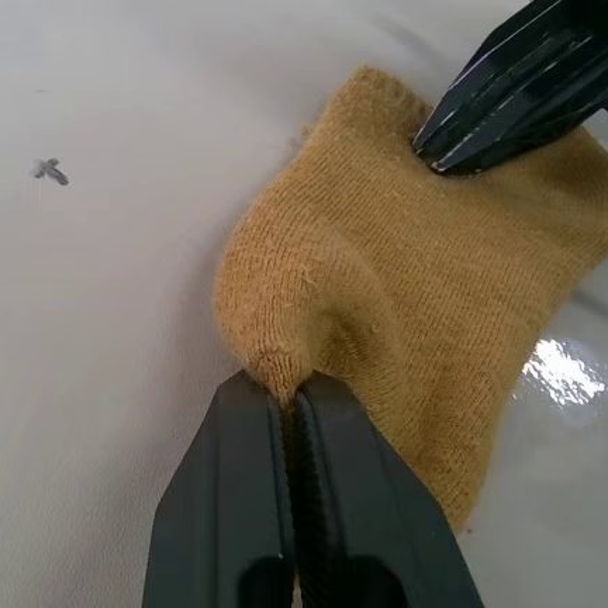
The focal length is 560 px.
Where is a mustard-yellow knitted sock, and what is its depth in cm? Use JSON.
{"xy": [393, 277], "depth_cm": 12.3}
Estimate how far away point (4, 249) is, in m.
0.11
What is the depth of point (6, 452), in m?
0.09
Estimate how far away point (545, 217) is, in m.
0.15
